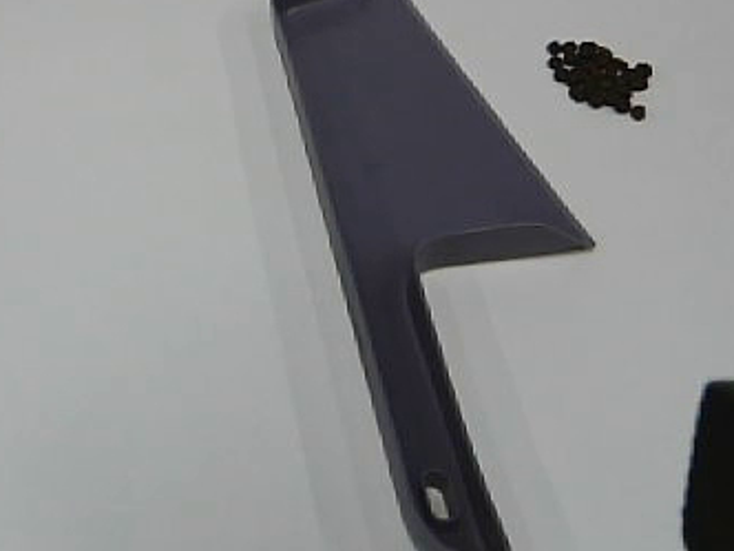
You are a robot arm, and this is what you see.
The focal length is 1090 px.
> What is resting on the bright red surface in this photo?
The surface is not bright red but a pale, whitish grey, and a dustpan and some small dark pieces rest on it.
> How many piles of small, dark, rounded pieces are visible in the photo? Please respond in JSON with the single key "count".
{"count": 1}
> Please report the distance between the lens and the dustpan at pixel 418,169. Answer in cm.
49.8
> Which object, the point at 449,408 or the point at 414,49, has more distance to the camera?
point at 414,49
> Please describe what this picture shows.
The picture shows a dark purplish-grey dustpan with a slot in its handle lying on a pale surface, with a small heap of dark, rounded pieces at the upper right and part of a black object at the right edge.
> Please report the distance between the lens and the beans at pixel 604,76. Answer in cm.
55.2
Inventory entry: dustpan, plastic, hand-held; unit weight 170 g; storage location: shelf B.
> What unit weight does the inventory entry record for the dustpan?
The inventory entry records a unit weight of 170 g.
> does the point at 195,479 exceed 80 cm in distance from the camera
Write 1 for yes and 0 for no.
0
